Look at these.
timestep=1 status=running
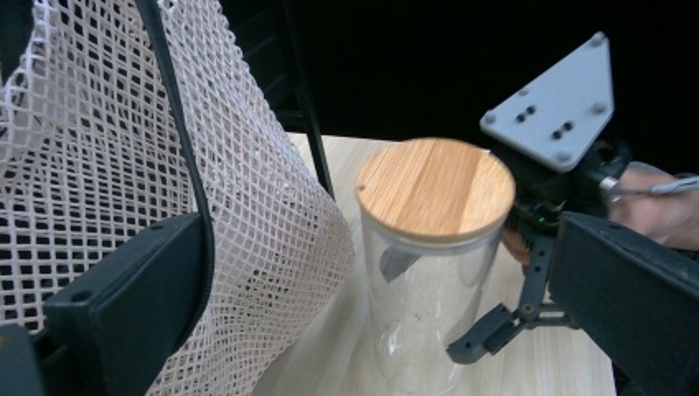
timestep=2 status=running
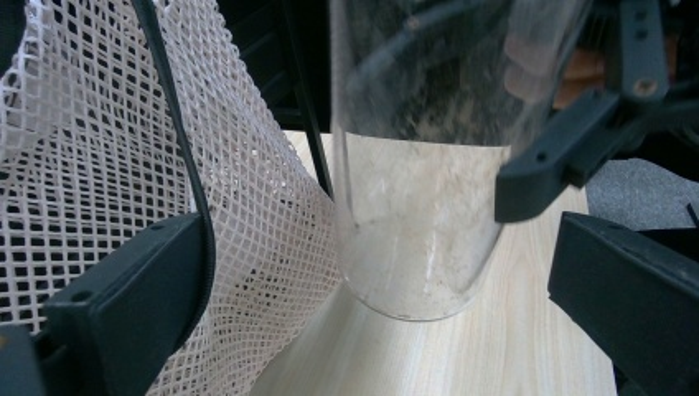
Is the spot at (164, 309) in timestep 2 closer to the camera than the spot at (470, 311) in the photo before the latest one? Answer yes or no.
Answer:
yes
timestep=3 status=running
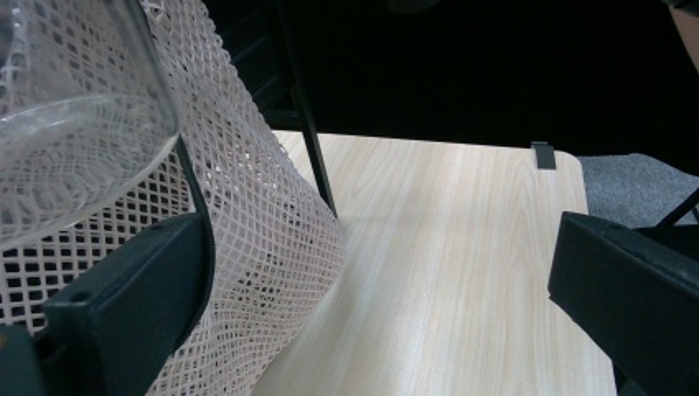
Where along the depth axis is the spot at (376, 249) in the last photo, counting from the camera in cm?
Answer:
38.4 centimeters
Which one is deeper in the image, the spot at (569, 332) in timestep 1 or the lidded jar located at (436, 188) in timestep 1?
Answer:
the spot at (569, 332) in timestep 1
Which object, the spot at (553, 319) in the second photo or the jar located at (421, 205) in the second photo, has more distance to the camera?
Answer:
the spot at (553, 319) in the second photo
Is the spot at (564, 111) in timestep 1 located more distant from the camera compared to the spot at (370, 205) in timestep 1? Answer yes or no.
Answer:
yes
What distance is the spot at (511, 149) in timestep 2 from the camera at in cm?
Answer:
8.1 centimeters
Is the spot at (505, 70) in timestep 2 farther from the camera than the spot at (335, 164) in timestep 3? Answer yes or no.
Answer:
no
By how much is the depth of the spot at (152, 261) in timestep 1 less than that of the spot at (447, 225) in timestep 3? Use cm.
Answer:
32.9 centimeters
